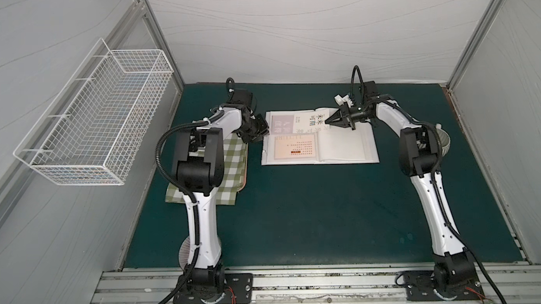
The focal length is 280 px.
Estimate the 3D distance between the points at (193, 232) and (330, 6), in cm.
80.0
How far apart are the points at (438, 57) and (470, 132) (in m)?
0.331
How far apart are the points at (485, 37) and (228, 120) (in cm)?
96.2
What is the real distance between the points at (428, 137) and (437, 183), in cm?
11.6
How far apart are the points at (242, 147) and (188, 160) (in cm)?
43.2
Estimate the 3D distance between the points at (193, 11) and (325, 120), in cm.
60.6
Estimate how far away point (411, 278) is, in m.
0.761
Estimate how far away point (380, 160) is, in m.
0.998
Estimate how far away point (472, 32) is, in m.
1.069
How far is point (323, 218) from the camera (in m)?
0.874
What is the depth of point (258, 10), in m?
0.998
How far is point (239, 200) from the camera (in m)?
0.911
